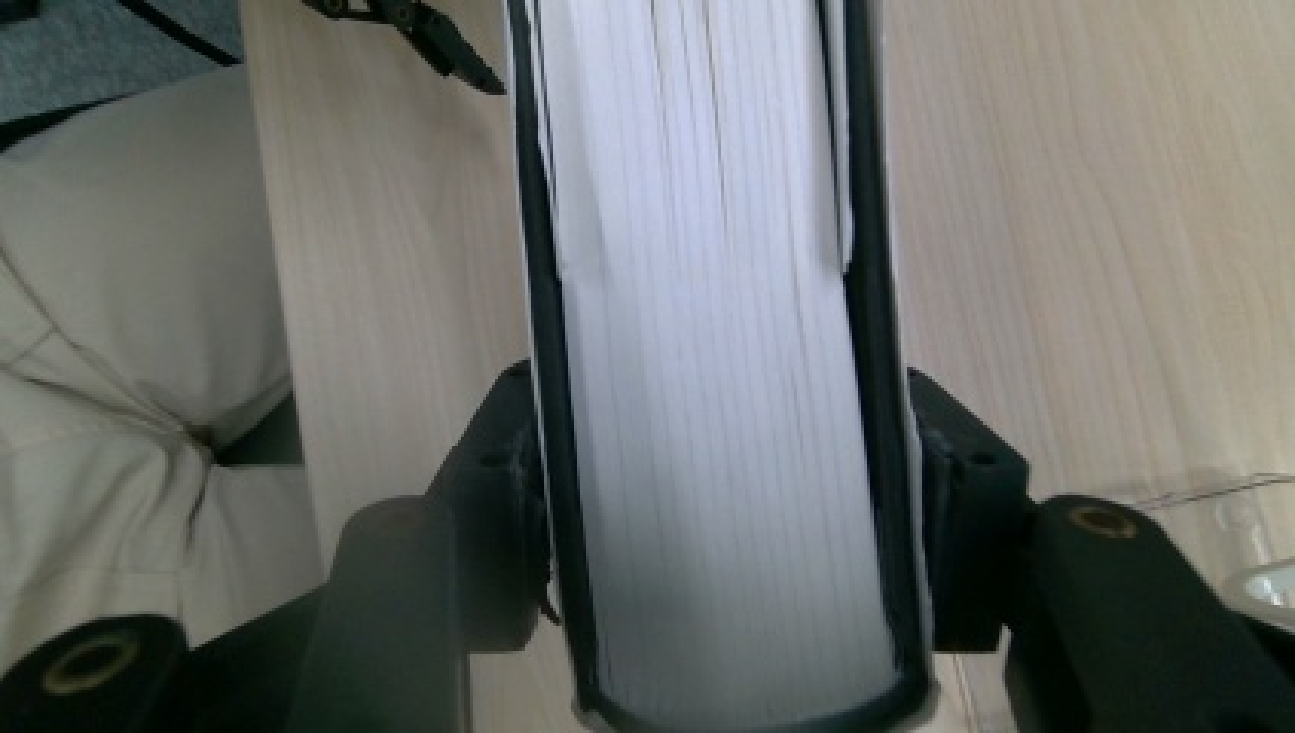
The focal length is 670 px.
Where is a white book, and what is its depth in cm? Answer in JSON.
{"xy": [688, 123], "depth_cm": 7.6}
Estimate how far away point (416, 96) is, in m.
0.295
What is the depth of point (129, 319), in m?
0.353
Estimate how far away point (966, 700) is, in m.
0.275
